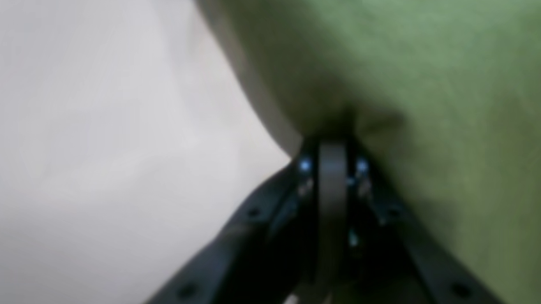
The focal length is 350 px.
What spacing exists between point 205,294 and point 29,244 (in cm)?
7.5

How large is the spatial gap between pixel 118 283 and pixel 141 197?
0.027 meters

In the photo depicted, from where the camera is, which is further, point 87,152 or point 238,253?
point 87,152

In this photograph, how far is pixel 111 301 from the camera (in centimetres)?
11.0

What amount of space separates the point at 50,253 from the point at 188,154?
0.159 feet

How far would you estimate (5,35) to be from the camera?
113 millimetres

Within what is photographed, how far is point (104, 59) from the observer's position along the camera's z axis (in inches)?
4.52

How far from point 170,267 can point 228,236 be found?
43 millimetres

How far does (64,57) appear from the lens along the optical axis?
0.114 meters

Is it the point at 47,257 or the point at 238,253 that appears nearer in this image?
the point at 238,253

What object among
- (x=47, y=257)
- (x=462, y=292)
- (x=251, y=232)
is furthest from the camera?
(x=47, y=257)

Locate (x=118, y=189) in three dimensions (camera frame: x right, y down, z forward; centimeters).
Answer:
(-4.5, 1.2, 11.3)

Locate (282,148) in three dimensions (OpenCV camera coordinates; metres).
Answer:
(0.004, -0.001, 0.118)

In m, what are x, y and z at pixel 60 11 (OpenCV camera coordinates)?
(-0.059, -0.040, 0.114)

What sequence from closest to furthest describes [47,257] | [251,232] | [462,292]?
[462,292] → [251,232] → [47,257]

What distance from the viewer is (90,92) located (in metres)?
0.114

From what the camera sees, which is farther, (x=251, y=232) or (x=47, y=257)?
(x=47, y=257)

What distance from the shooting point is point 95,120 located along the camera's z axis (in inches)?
4.49

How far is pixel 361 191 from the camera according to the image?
0.296 feet

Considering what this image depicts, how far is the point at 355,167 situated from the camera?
0.099 meters

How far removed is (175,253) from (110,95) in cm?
5.2

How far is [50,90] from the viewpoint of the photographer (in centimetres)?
11.4

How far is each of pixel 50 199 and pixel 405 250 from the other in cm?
10.2
